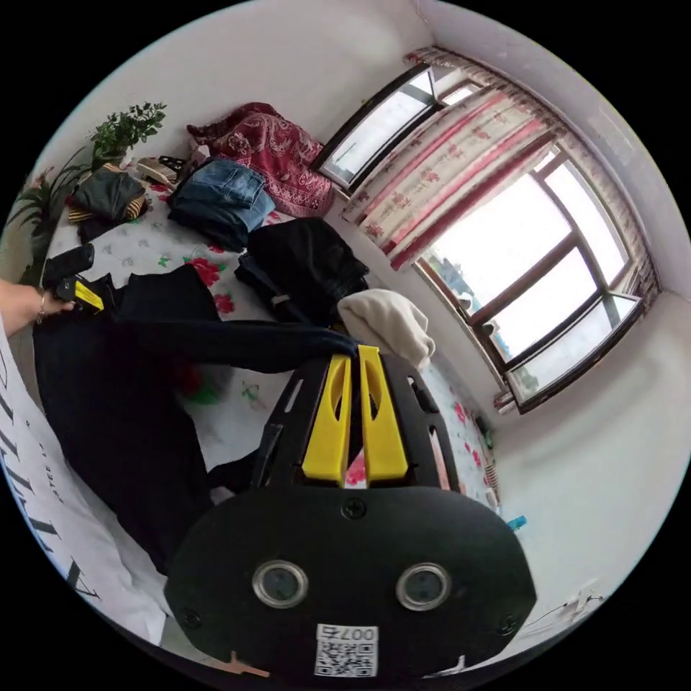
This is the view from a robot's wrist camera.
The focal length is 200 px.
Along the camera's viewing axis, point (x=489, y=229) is 117 centimetres out.
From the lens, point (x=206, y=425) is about 34 centimetres away.
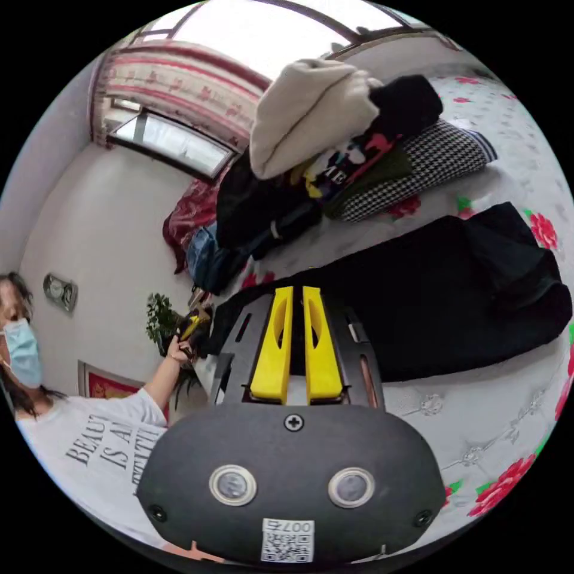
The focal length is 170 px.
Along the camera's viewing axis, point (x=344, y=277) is 31 centimetres out.
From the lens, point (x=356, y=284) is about 28 centimetres away.
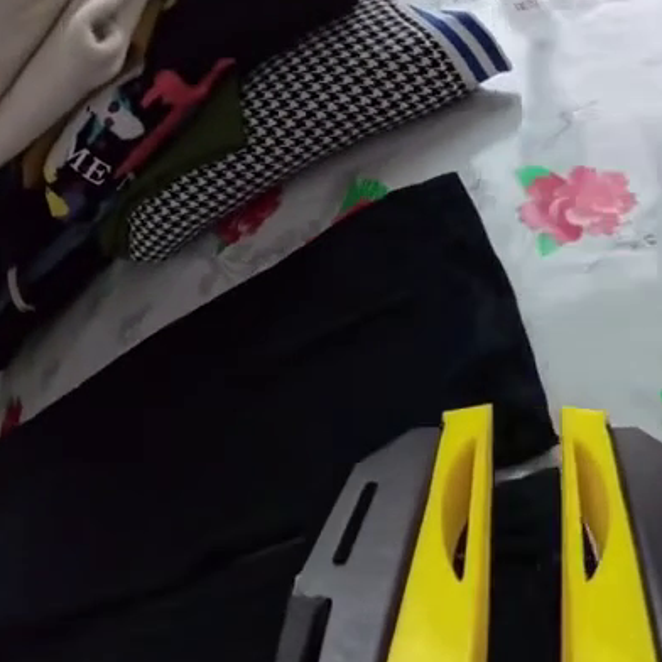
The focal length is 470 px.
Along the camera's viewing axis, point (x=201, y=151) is 39 centimetres out.
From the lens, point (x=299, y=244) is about 39 centimetres away.
